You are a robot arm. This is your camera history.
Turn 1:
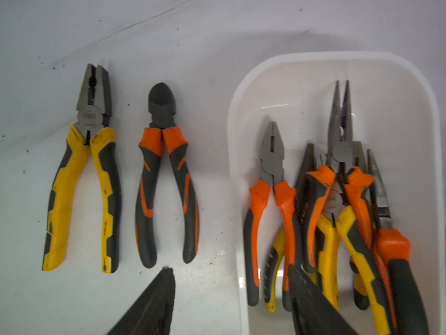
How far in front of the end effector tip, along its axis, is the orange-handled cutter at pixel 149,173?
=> 8.4 centimeters
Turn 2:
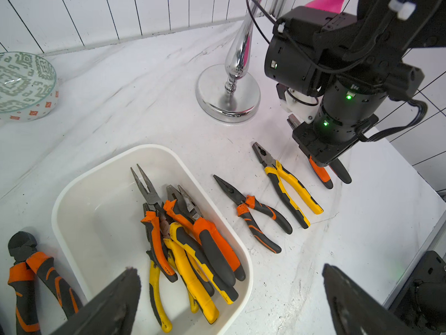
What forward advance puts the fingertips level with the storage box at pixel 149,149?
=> 19.4 centimeters
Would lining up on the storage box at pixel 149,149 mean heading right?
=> no
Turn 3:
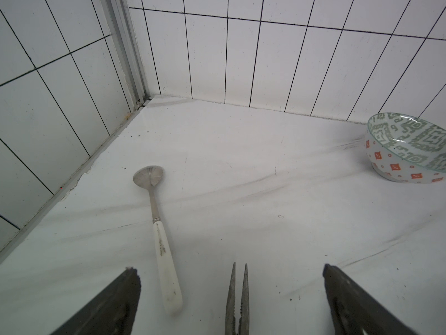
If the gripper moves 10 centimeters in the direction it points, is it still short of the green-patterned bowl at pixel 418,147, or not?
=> yes
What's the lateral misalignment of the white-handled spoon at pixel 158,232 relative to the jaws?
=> left: 7.2 centimeters
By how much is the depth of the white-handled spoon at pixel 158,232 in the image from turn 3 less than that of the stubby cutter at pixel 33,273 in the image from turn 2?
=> 3.9 centimeters
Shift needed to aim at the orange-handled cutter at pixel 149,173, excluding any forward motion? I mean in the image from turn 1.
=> left: 6.8 centimeters, up: 0.8 centimeters
